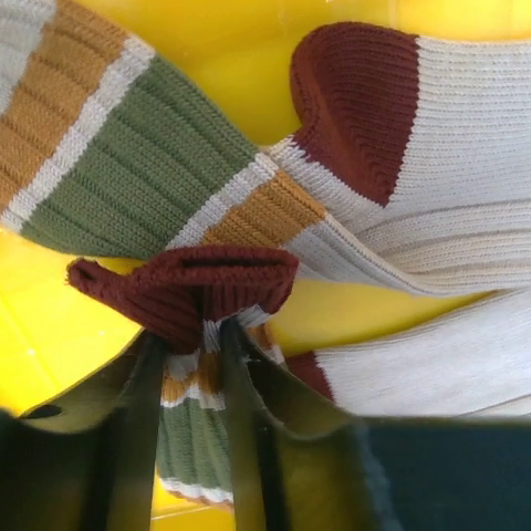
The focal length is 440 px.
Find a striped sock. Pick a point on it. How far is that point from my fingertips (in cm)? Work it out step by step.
Where the fingertips would meet: at (192, 328), depth ≈ 14.9 cm
Striped sock: at (423, 144), depth ≈ 11.9 cm
Forward = object depth - fingertip depth = 11.9 - 14.9 = -3.0 cm
Right of the fingertips ≈ 6.5 cm
Down from the fingertips ≈ -5.5 cm
Distance = √(forward² + right² + down²) = √((-3.0)² + 6.5² + (-5.5)²) = 9.0 cm
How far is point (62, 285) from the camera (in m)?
0.146
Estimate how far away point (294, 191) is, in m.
0.109
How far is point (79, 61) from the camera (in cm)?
9.8
